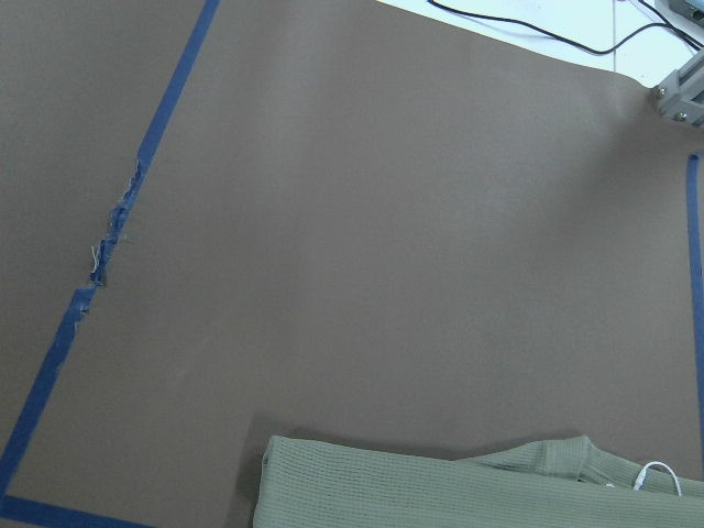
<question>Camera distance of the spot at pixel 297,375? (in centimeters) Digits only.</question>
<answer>29.5</answer>
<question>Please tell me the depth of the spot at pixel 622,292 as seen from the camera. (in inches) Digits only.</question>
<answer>14.1</answer>
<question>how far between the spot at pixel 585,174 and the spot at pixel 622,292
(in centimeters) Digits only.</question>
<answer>9.5</answer>
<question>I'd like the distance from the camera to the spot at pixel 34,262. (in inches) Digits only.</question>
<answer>11.4</answer>
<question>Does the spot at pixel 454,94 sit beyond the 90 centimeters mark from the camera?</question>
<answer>No</answer>
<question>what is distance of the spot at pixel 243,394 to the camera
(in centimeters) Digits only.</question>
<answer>28.6</answer>
